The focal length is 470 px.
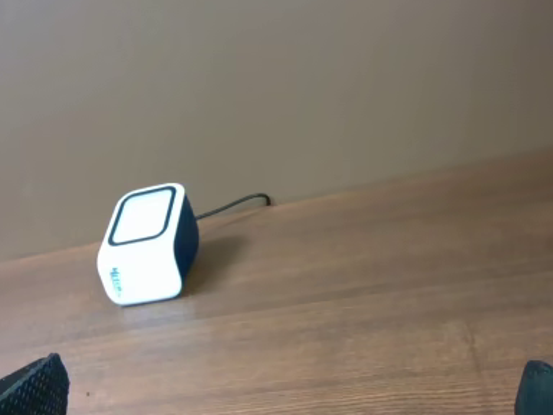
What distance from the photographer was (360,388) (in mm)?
324

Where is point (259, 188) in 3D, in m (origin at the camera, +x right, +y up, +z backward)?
(-0.022, 0.027, -0.641)

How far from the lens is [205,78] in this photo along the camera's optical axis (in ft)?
1.91

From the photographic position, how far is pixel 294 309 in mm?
427

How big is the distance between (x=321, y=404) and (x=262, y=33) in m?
0.41

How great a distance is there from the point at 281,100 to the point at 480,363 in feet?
1.27

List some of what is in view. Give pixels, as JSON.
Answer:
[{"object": "thin cable", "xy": [246, 198]}]

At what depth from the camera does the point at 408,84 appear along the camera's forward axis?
557 mm

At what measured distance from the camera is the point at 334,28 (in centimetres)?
53.8

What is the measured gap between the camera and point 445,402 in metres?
0.29

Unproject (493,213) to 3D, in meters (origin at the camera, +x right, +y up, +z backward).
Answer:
(0.224, -0.007, -0.474)

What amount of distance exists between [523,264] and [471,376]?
0.444 feet

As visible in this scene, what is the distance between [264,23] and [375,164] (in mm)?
223

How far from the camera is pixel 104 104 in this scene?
0.61m

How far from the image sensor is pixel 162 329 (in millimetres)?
459

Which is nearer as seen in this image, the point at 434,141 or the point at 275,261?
the point at 275,261

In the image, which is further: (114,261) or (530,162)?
(530,162)

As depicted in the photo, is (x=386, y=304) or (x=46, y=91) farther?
(x=46, y=91)
